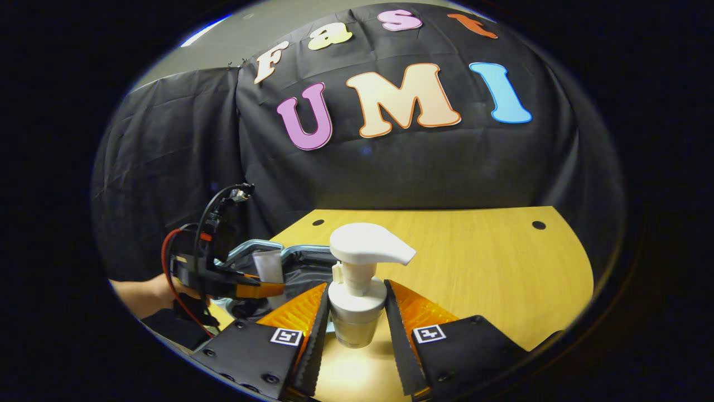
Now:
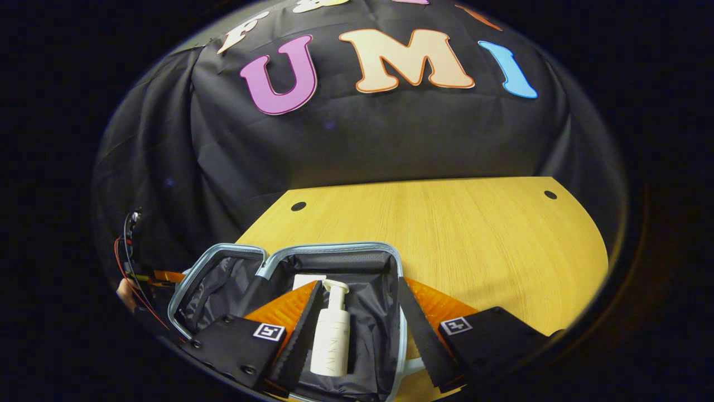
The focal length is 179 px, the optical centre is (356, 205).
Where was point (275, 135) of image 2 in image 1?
[305, 165]
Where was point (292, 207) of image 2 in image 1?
[313, 223]
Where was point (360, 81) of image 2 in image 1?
[362, 127]
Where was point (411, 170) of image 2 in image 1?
[407, 200]
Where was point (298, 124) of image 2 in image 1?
[321, 159]
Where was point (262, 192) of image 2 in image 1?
[294, 208]
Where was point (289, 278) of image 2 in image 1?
[294, 267]
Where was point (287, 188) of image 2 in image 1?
[313, 208]
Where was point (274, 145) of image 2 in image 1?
[304, 174]
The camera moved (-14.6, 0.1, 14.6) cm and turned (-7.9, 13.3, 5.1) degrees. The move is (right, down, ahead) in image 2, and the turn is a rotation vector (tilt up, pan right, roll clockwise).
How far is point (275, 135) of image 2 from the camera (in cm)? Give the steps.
In image 1: (305, 165)
Lens distortion: too large to triangulate
Estimated depth ≈ 52.4 cm
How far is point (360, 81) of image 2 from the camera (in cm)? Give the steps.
In image 1: (362, 127)
Lens distortion: too large to triangulate
Estimated depth ≈ 39.0 cm
